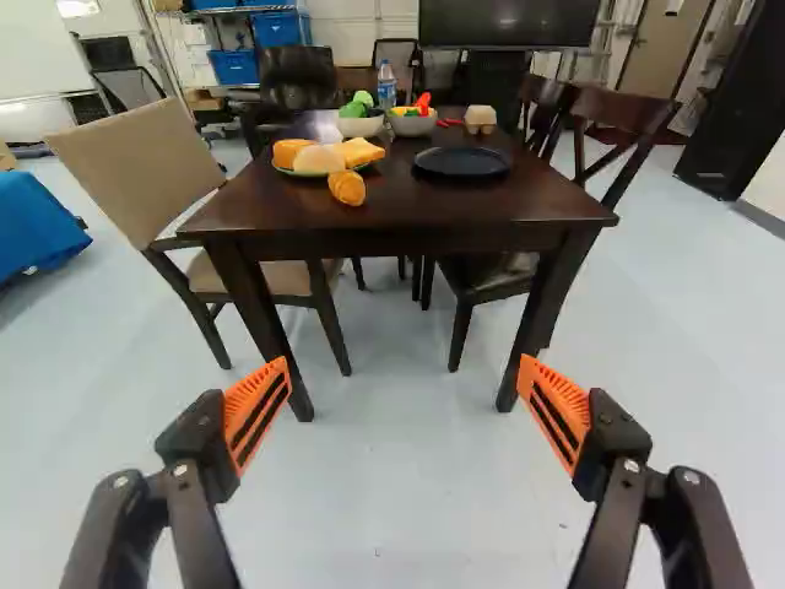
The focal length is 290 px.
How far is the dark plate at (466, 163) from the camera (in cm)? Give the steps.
True size ≈ 24.5 cm
Edge pixels: (413, 163), (509, 163)
Size in pixels = 509 - 413 = 96 px
Depth = focal length · true size / size in pixels = 290 · 24.5 / 96 = 74.0 cm
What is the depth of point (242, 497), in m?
0.850
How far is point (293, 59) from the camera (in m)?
2.575
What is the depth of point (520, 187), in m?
0.643
